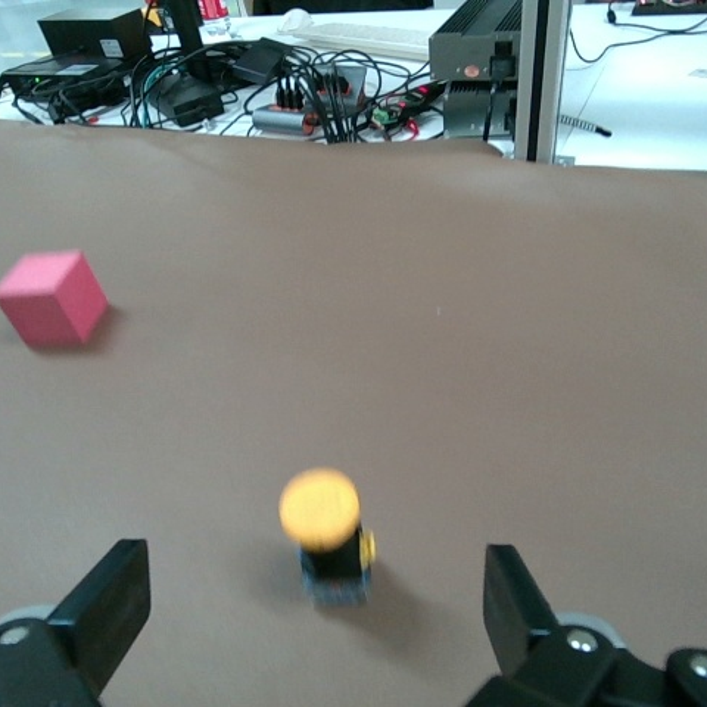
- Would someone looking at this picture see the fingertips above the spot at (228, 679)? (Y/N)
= Y
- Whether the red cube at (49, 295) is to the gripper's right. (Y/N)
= N
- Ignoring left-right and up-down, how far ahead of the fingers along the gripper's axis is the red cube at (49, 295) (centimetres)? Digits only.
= 32.2
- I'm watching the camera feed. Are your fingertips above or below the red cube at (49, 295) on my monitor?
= below
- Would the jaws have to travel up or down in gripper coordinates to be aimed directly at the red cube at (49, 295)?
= up
